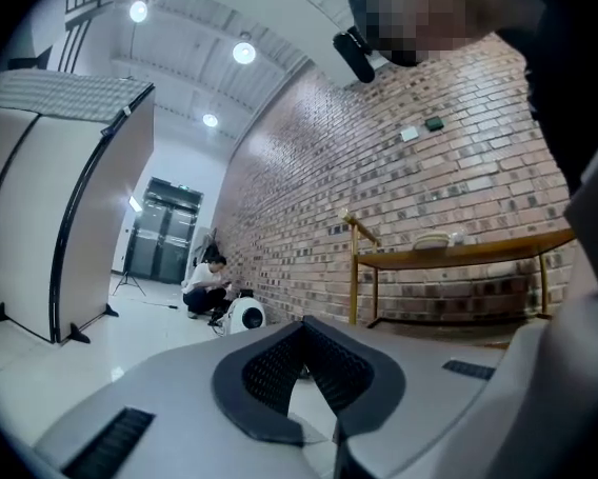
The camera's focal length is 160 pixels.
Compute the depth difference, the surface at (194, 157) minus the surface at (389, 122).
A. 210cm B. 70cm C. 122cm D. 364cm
D
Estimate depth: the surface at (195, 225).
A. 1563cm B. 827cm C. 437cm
C
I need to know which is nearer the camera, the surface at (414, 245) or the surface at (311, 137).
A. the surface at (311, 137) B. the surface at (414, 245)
B
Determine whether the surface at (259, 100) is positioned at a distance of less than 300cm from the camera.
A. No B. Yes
A
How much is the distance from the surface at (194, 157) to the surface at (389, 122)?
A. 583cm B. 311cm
A
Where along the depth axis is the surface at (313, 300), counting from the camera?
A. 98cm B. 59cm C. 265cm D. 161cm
A
